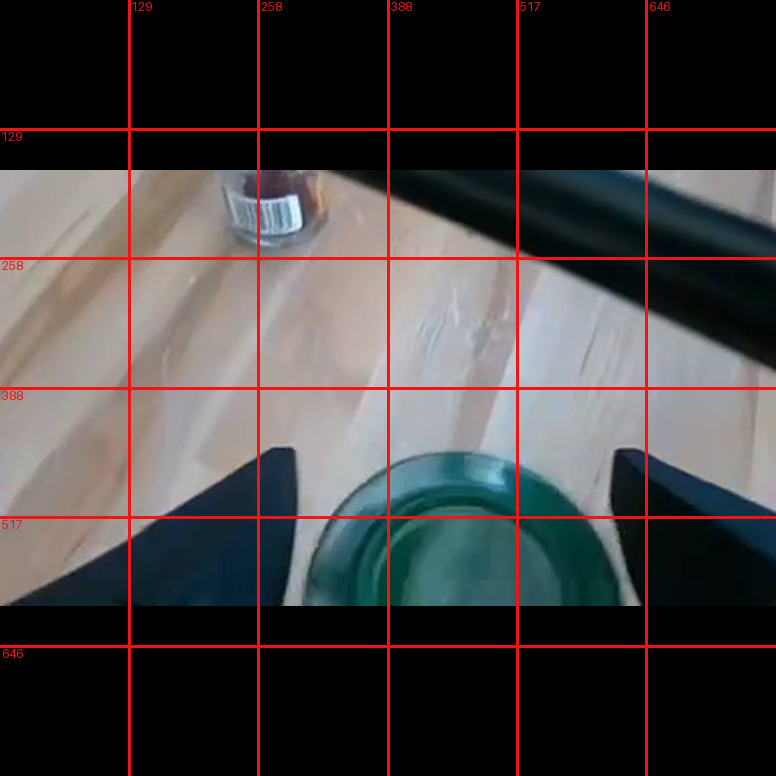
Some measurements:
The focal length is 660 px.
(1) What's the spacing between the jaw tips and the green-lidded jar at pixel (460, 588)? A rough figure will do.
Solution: 24 mm.
